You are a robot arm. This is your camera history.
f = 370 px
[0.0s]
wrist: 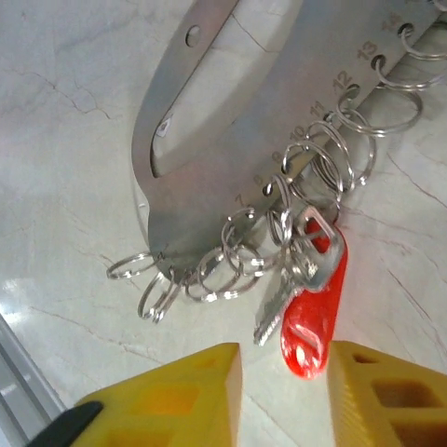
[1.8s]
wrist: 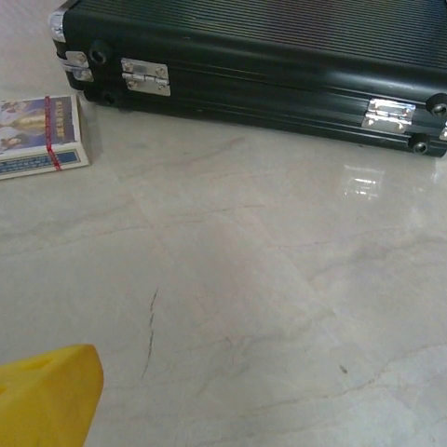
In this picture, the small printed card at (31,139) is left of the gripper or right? Easy: left.
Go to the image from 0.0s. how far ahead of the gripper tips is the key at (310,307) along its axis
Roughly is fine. 0.02 meters from the fingertips.
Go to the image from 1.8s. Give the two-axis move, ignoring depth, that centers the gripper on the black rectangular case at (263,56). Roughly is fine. Approximately 0.01 meters to the left and 0.07 meters up.
